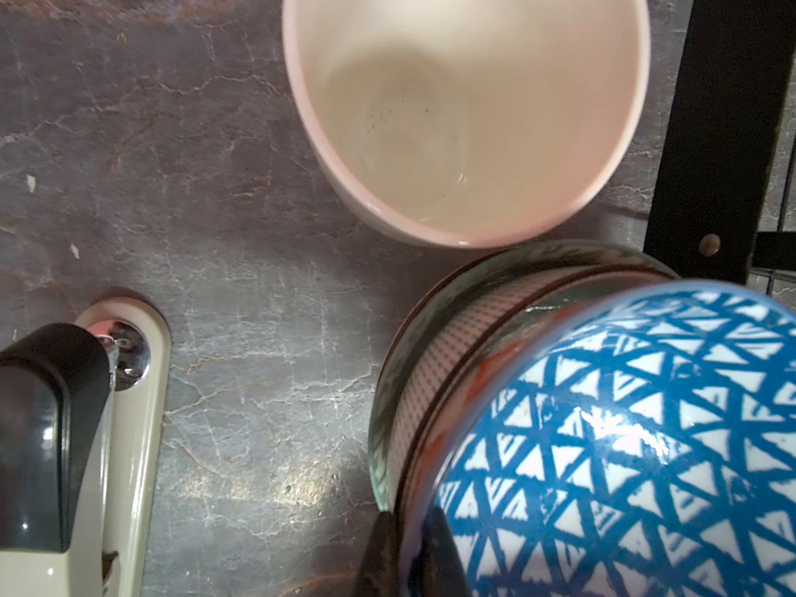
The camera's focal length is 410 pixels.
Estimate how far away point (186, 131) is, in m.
0.17
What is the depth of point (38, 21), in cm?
16.0
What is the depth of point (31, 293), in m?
0.17
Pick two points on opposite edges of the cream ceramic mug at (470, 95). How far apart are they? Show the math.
True size: about 7.8 cm
Edge pixels: (294, 95), (644, 95)
Apparent size = 644 - 294 = 350 px
